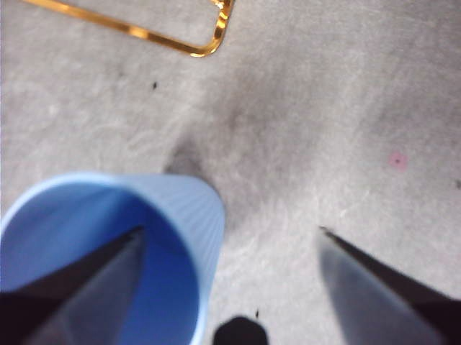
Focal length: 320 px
Prompt: Am I, at my fingertips, closer than 2 inches to the blue cup seen at 73,213?
Response: Nope.

